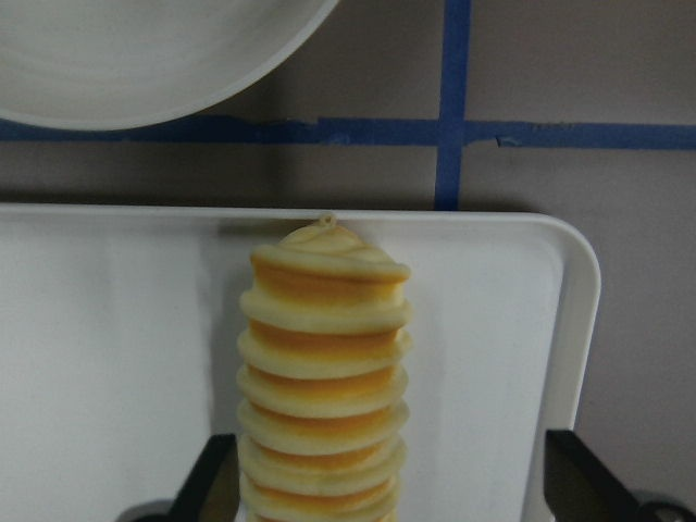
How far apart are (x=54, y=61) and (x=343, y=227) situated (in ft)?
0.37

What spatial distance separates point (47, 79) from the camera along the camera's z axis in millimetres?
168

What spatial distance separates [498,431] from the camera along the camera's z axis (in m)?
0.23

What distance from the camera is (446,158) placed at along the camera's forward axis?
0.20 meters

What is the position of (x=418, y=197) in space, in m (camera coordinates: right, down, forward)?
(0.027, -0.025, 0.201)

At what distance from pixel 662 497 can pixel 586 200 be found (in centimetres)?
16.5

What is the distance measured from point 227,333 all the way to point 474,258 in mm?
107

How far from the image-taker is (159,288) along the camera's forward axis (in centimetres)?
20.3

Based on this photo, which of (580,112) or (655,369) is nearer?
(580,112)

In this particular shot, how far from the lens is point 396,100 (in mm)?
190

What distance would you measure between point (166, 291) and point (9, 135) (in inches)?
3.14

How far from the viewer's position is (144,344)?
0.21 meters

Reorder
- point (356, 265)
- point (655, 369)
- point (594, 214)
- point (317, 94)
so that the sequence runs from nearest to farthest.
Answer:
point (356, 265) < point (317, 94) < point (594, 214) < point (655, 369)

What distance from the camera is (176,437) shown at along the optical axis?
223 mm

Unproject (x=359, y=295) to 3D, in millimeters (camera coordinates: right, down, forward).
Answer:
(3, 11, 169)

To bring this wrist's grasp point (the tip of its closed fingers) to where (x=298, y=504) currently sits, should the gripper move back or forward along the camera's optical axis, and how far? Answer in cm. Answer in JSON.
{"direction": "forward", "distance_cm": 2.4}

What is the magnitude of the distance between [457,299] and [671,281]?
0.313ft

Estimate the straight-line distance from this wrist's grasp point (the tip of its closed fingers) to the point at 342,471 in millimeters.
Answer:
34

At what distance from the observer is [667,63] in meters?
0.19

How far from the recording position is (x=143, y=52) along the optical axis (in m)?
0.17

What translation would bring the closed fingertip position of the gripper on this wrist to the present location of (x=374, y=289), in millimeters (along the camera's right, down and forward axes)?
(-4, -48, 10)

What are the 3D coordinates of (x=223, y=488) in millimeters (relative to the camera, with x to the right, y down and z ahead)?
(-32, 58, 129)

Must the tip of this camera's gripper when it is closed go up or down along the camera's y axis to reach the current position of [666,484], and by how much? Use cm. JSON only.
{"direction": "down", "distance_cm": 5.5}

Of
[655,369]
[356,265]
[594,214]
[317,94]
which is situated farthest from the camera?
[655,369]

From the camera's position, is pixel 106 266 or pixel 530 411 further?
pixel 530 411

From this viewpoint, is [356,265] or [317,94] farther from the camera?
[317,94]

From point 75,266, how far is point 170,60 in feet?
0.29
